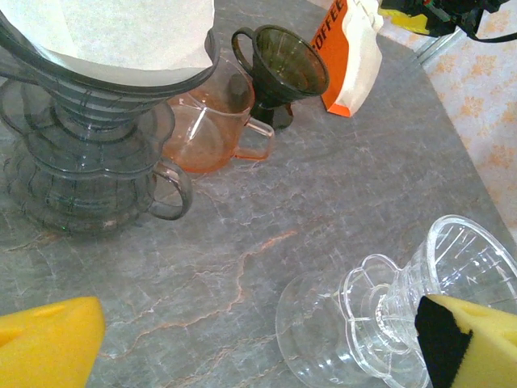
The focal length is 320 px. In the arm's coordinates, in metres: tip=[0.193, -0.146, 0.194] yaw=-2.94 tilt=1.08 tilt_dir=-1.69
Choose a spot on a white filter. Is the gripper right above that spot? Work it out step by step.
White filter: pixel (121, 32)
Where the gripper would land: (135, 354)
Error right in the image ≈ -0.058 m
Error up in the image ≈ 0.098 m
Image right, in the arm's axes = (cos(yaw), sin(yaw)) = (cos(-2.94), sin(-2.94)) = (-0.980, -0.200)
Image up, in the arm's axes = (-sin(yaw), cos(yaw)) = (0.200, -0.980)
Move = error right * image right + error up * image up = -0.058 * (-0.980, -0.200) + 0.098 * (0.200, -0.980) = (0.076, -0.084) m
New position = tip + move = (0.193, -0.146) + (0.076, -0.084) = (0.269, -0.230) m
Distance to move = sqrt(0.076^2 + (-0.084)^2) = 0.113 m
Lined up (within 0.02 m)? 0.113 >= 0.02, so no
